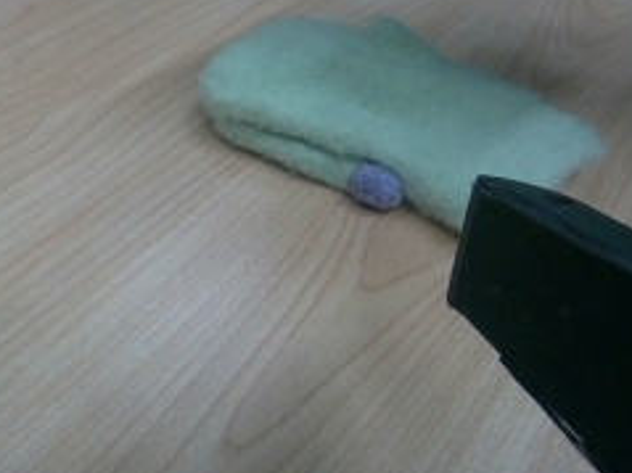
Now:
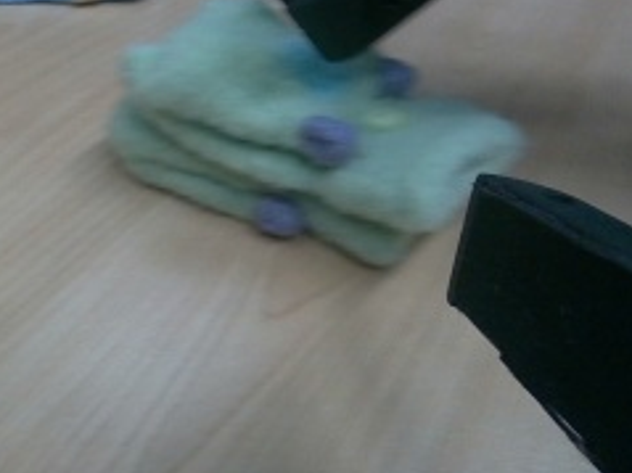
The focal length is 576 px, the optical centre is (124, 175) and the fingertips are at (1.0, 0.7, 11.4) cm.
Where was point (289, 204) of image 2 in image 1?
[389, 174]
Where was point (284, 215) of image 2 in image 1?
[383, 186]
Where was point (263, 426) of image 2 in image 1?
[361, 394]
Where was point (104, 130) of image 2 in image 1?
[192, 89]
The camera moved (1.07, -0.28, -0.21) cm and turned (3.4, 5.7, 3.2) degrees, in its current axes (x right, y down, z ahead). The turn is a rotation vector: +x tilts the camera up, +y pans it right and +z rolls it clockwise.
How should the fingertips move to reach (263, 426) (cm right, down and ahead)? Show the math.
Match in image 1: (361, 394)
Lens distortion: small
Without the rotation = (361, 394) rotated by (-3.4, -5.7, -3.2) degrees = (314, 413)
Disparity in x = 314 - 263 = 51 px
Pixels from centre = 314 - 124 = 190 px
Depth = (focal length · move right - pixels from centre · move ahead) / disparity = (576 · 1.07 - 190 · (-0.21)) / 51 = (616.32 - (-39.9)) / 51 = 656.22 / 51 = 12.9 cm
Right of the camera = (x - centre x) · depth / focal length = (263 - 124) · 12.9 / 576 = 3.1 cm
Down from the camera = (y - centre y) · depth / focal length = (426 - 175) · 12.9 / 576 = 5.6 cm
From the fingertips = (right, down, depth) - fingertips = (3.1, 5.6, 12.9) - (1.0, 0.7, 11.4) = (2.1, 4.9, 1.5) cm
Between the fingers? no
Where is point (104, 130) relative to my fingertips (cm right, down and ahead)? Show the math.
Match in image 1: (192, 89)
Lens distortion: small
Without the rotation = (192, 89) rotated by (-3.4, -5.7, -3.2) degrees = (130, 122)
Disparity in x = 130 - 104 = 26 px
Pixels from centre = 130 - 124 = 6 px
Depth = (focal length · move right - pixels from centre · move ahead) / disparity = (576 · 1.07 - 6 · (-0.21)) / 26 = (616.32 - (-1.26)) / 26 = 617.58 / 26 = 23.8 cm
Right of the camera = (x - centre x) · depth / focal length = (104 - 124) · 23.8 / 576 = -0.8 cm
Down from the camera = (y - centre y) · depth / focal length = (130 - 175) · 23.8 / 576 = -1.9 cm
From the fingertips = (right, down, depth) - fingertips = (-0.8, -1.9, 23.8) - (1.0, 0.7, 11.4) = (-1.8, -2.6, 12.4) cm
Between the fingers? no
